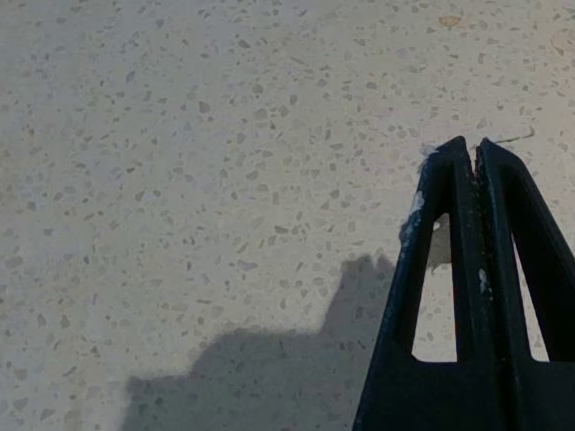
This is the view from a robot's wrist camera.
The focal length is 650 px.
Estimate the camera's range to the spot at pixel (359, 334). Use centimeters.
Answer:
22.1
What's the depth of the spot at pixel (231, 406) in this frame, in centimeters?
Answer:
22.1
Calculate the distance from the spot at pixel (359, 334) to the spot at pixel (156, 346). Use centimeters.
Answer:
6.9
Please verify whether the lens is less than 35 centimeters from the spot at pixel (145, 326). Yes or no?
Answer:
yes
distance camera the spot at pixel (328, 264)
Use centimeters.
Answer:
23.1
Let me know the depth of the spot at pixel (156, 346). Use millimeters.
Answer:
233
